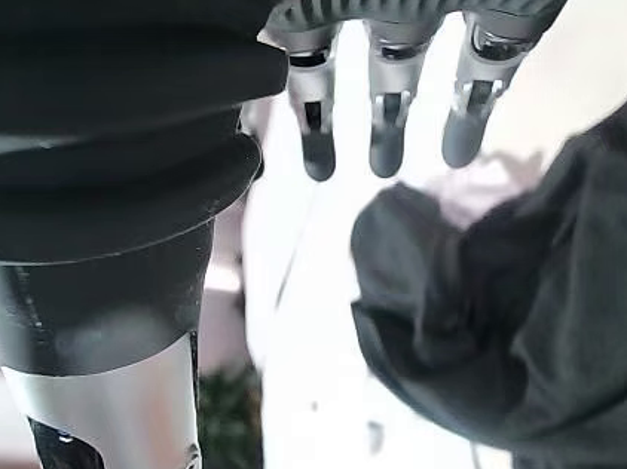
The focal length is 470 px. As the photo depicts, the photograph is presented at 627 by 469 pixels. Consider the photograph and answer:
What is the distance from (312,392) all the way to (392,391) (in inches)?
17.22

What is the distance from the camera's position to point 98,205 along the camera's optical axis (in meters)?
0.053

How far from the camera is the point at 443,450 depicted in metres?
0.408

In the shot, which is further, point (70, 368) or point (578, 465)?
point (578, 465)

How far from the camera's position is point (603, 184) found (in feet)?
0.828

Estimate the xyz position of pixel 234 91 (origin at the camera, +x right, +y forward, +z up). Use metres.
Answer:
(-0.010, 0.064, 0.019)

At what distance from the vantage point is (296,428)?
2.621 feet

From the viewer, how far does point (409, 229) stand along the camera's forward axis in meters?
0.365

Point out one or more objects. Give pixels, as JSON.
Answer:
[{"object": "black cloth", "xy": [606, 359]}]

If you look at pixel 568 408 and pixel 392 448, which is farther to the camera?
pixel 392 448

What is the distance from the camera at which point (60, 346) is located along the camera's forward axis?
0.062 metres

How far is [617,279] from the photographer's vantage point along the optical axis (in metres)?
0.244

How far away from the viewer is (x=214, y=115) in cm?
6.4

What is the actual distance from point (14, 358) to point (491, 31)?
119 millimetres

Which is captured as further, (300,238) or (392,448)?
(300,238)

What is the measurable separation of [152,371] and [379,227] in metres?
0.341

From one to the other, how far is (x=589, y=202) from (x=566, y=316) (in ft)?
0.213

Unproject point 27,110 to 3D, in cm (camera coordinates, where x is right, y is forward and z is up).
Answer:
(-2.7, 4.6, 1.1)
